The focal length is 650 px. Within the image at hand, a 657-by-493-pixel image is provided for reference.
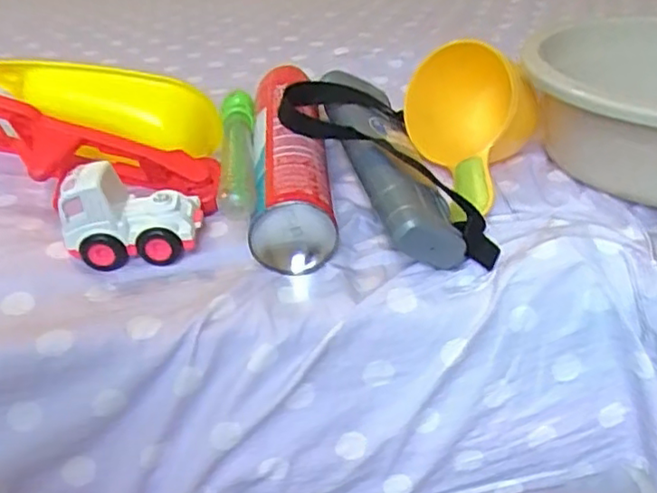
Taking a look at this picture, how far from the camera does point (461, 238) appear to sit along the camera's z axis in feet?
1.57

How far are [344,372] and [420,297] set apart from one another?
0.248ft

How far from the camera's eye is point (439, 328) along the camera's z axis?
1.506 feet

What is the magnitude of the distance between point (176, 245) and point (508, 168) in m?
0.31

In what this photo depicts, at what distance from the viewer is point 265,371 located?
0.44 metres

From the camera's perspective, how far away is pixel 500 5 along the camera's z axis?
1.06 meters

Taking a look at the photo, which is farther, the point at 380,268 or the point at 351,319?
the point at 380,268

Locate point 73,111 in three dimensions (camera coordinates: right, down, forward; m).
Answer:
(-0.208, -0.110, 0.531)

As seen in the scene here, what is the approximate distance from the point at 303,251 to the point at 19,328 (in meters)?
0.20

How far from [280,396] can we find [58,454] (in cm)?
15.3

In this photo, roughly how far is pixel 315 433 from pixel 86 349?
16.8 centimetres

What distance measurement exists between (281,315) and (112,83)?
9.07 inches

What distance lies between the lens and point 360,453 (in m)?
0.47

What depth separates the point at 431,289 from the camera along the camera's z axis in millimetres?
471

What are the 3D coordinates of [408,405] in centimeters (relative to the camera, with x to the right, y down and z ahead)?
(5.7, 11.4, 46.9)

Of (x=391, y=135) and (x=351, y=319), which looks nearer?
(x=351, y=319)

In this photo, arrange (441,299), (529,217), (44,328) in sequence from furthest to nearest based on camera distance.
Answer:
(529,217)
(441,299)
(44,328)

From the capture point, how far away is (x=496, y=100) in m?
0.67

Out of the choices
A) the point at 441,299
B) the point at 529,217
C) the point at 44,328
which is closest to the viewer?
the point at 44,328

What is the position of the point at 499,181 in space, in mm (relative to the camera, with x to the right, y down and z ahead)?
(153, -58, 591)

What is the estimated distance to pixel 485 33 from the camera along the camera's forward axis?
1046 mm

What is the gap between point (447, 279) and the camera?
0.48 m

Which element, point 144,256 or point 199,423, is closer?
point 199,423
